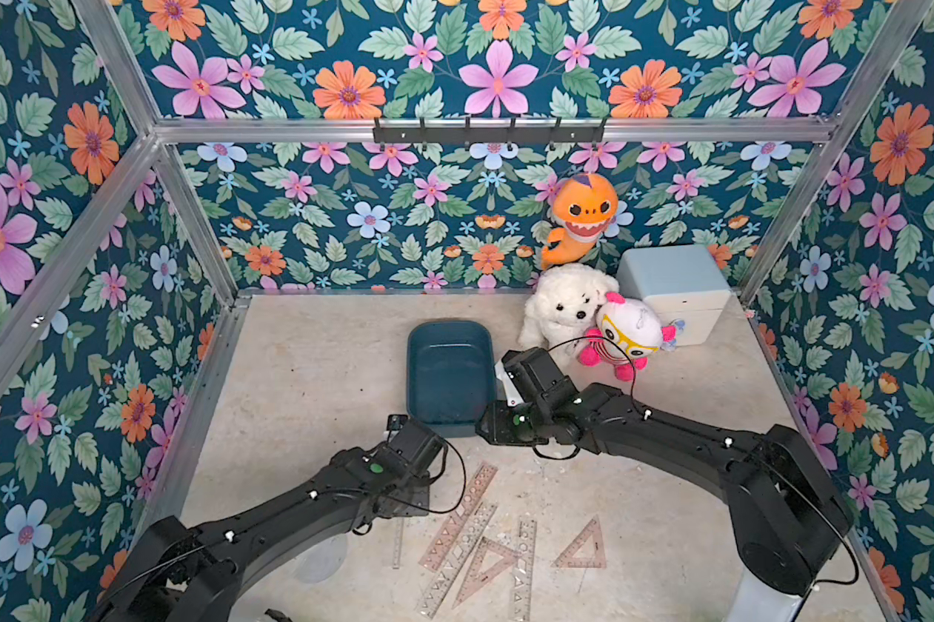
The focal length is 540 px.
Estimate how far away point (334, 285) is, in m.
1.25
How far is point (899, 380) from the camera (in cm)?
85.5
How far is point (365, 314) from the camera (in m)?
1.21
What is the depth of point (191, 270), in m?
1.13
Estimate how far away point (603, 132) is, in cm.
93.6
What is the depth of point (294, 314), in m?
1.20
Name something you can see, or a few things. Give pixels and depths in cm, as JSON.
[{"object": "small pink triangle ruler", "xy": [569, 559], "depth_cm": 86.1}, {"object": "clear short ruler", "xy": [524, 572], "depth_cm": 84.7}, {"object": "black hook rail", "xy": [423, 133], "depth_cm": 93.5}, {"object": "pink set square triangle", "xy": [474, 578], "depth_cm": 84.1}, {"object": "orange dinosaur plush toy", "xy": [585, 206], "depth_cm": 98.0}]
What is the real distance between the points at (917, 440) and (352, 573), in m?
0.89
